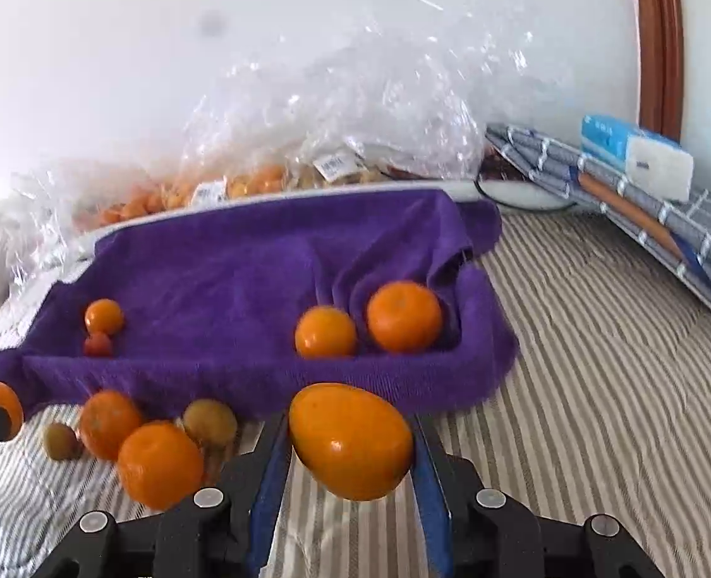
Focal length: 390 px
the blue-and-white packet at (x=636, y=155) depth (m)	0.291
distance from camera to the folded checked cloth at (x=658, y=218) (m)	0.231
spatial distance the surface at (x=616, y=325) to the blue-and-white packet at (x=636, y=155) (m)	0.198
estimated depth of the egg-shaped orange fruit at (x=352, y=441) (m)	0.098
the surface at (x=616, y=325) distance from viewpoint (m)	0.219
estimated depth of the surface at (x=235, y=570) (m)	0.058
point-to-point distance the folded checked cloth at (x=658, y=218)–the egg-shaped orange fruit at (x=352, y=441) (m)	0.288
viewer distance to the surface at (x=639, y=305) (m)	0.230
